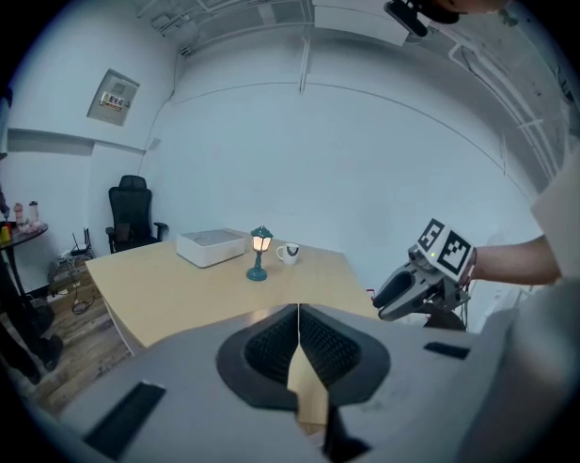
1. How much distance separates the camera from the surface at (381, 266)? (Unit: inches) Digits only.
39.3
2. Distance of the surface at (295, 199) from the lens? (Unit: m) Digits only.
1.063
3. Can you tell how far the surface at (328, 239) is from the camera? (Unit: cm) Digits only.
105.4
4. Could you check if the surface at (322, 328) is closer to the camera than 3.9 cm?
nope
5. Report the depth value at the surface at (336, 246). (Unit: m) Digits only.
1.049
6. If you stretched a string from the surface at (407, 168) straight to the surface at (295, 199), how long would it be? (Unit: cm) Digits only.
94.8
